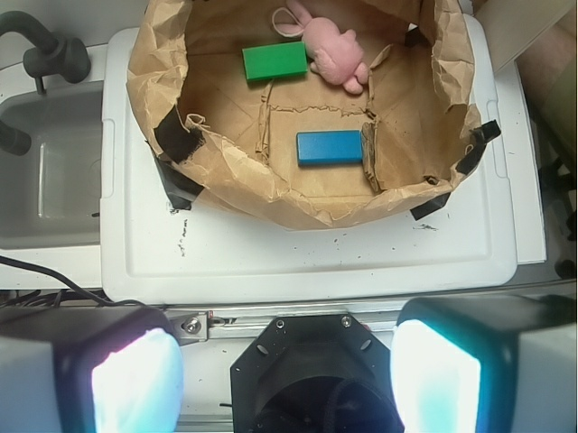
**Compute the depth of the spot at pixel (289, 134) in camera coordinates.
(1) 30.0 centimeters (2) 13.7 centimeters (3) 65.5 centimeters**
(1) 30.0 centimeters

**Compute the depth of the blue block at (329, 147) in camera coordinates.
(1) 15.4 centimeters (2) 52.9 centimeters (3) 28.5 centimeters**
(3) 28.5 centimeters

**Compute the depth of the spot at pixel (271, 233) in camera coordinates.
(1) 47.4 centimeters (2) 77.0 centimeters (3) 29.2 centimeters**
(3) 29.2 centimeters

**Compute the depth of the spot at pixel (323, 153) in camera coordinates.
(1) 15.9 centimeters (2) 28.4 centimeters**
(2) 28.4 centimeters

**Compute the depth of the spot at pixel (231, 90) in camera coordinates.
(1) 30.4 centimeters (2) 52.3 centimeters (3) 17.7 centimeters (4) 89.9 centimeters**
(1) 30.4 centimeters

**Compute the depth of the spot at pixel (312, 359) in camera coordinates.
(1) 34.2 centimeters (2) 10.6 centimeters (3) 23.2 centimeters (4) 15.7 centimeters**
(3) 23.2 centimeters

